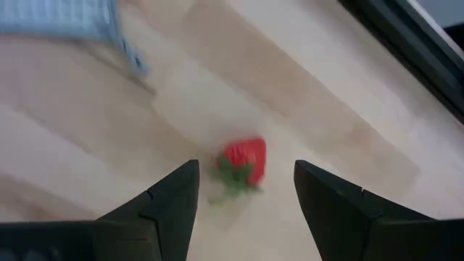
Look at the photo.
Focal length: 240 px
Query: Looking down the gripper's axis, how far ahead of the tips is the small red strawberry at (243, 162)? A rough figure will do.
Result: Roughly 5 cm.
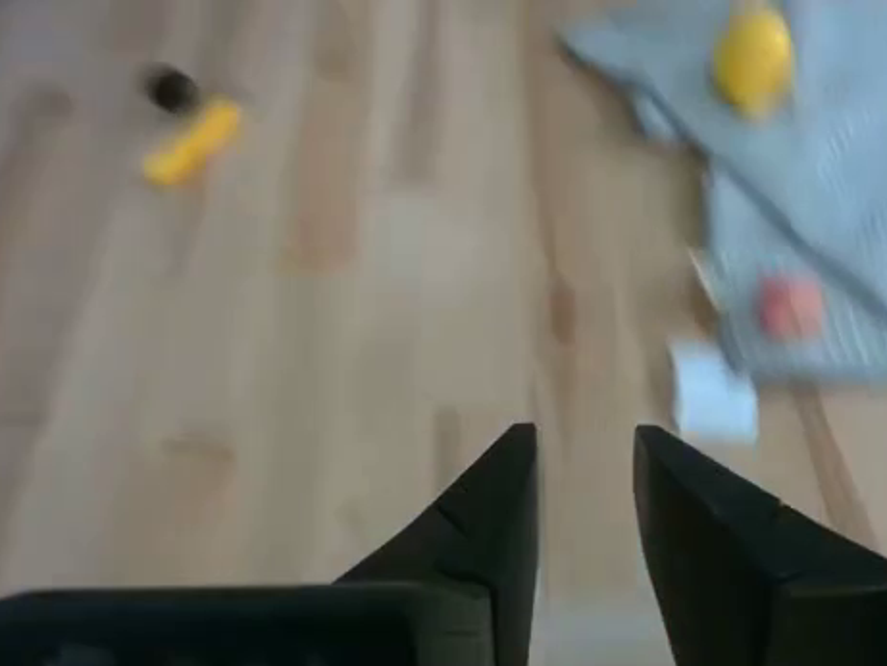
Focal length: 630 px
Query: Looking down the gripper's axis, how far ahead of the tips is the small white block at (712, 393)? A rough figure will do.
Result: Roughly 16 cm.
